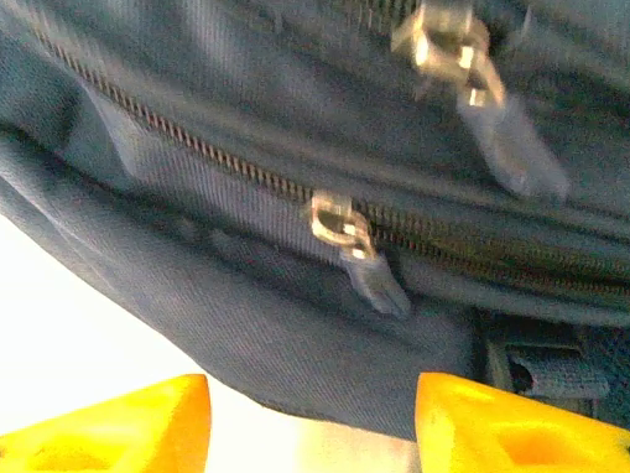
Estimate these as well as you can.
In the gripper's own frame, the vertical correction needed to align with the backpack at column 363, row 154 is 4.3 cm up.
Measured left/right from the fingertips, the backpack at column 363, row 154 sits 0.9 cm right.
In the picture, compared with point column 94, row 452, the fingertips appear higher.
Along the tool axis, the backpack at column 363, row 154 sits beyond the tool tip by 1.9 cm.
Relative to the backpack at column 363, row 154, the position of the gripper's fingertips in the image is lower.
